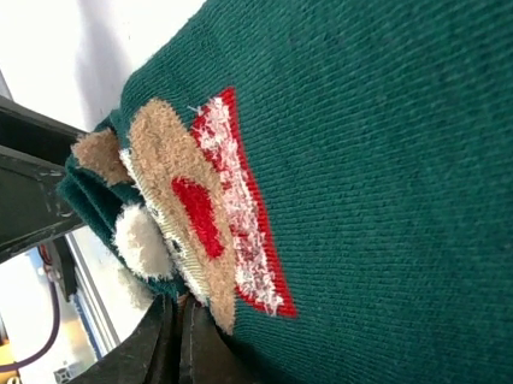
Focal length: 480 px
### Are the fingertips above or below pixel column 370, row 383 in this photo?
Above.

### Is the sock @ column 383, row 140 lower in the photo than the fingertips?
No.

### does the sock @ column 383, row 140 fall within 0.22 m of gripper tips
Yes.

